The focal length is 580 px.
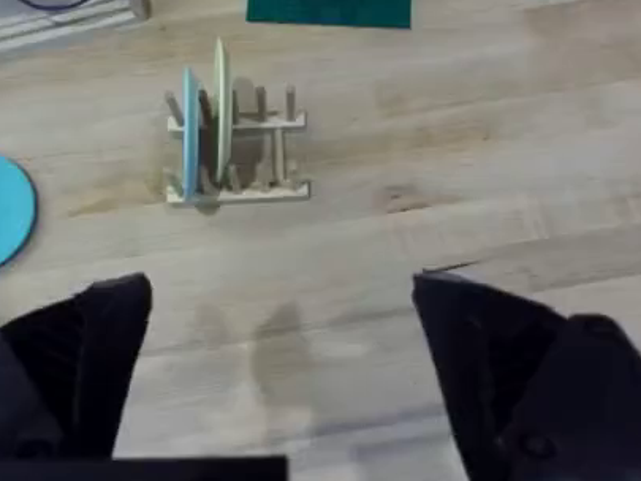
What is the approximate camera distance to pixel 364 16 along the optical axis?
0.572 metres

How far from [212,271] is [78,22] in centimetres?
27.9

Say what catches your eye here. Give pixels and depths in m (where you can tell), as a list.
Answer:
- cream plate (223,102): 0.421 m
- paler light-blue plate (187,125): 0.420 m
- dish rack (236,154)

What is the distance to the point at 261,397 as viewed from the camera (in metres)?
0.488

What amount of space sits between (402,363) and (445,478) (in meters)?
0.098

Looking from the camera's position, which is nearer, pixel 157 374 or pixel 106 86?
pixel 157 374

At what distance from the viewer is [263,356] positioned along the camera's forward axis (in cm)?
49.5

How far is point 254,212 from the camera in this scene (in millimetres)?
523

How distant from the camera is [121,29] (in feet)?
1.829

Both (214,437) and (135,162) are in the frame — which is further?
(135,162)

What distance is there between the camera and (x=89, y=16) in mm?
547

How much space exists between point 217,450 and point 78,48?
401 millimetres

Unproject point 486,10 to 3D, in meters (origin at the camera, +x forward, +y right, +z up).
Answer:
(0.581, 0.161, 0.225)

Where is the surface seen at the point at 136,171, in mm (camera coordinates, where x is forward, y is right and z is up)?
(527, -170, 64)

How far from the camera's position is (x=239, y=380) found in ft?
1.607

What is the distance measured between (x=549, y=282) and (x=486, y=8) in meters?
0.273

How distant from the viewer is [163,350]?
0.492 metres

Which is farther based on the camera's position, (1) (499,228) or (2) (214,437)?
(1) (499,228)
